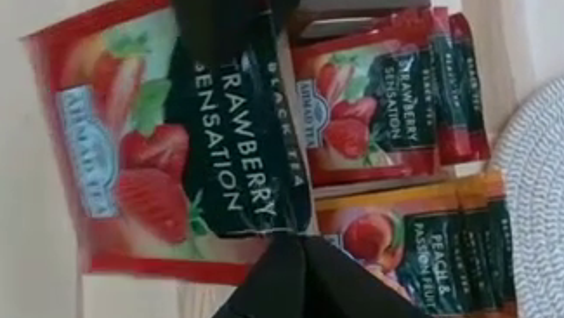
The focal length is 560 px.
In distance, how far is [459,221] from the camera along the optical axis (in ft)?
0.782

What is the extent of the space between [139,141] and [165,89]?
0.014m

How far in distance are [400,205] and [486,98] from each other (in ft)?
0.418

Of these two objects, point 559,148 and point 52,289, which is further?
point 559,148

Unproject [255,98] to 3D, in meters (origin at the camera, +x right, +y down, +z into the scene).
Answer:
(-0.005, -0.012, 0.115)

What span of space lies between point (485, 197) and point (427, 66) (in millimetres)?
60

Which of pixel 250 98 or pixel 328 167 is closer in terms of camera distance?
pixel 250 98

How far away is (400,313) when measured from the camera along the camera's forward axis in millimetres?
74

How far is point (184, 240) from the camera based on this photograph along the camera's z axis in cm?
12.6

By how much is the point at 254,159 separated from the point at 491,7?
279 mm

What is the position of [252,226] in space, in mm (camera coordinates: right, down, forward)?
(-6, 14, 119)

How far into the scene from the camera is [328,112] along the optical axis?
0.256 metres

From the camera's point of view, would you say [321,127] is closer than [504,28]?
Yes

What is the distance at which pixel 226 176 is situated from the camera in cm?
12.0

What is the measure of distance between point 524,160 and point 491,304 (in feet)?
0.390

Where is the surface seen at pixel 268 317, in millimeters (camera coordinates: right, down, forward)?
(-2, 20, 72)

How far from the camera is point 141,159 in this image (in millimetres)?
128

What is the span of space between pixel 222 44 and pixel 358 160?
0.511ft

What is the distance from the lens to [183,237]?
0.126m

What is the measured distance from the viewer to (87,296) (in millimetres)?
254

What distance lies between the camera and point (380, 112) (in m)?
0.248

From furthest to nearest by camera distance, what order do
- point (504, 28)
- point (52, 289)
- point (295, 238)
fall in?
point (504, 28)
point (52, 289)
point (295, 238)

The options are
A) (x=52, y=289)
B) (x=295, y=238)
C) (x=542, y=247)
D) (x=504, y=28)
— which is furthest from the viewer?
(x=504, y=28)
